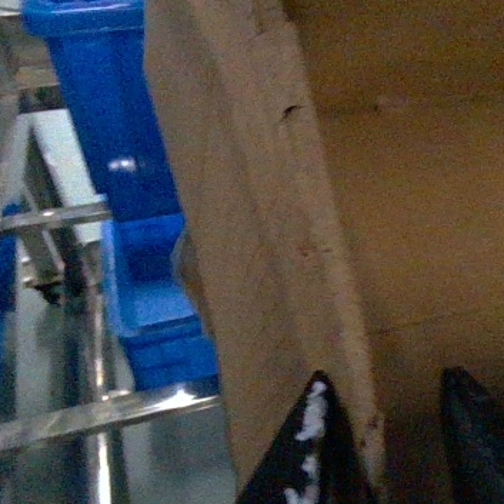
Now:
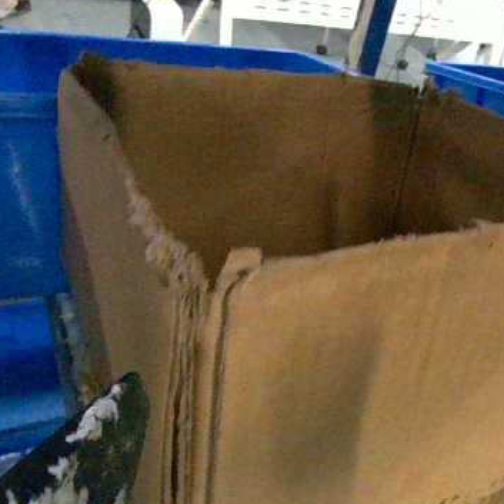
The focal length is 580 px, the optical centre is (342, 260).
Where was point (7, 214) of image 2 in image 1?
[157, 132]
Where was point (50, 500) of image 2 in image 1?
on the gripper
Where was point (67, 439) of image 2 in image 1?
on the gripper
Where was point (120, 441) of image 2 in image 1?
on the gripper
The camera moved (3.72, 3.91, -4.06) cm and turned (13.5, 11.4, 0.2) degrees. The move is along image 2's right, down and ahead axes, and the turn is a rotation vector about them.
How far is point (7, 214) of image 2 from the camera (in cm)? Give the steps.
In image 1: (157, 132)
Lens distortion: small
Corrected for the turn = (157, 132) rotated by (-13.5, -11.4, -0.2) degrees = (25, 267)
Parallax in y = 267 - 214 = 53 px
Pixels from centre = 267 - 260 = 7 px
Depth = (focal length · move down - pixels from centre · move ahead) / parallax = (580 · 3.91 - 7 · (-4.06)) / 53 = (2267.8 - (-28.42)) / 53 = 2296.22 / 53 = 43.3 cm
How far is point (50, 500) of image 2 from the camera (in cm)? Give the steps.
In image 1: it moves with the camera, so can't triangulate
Depth ≈ 7.1 cm
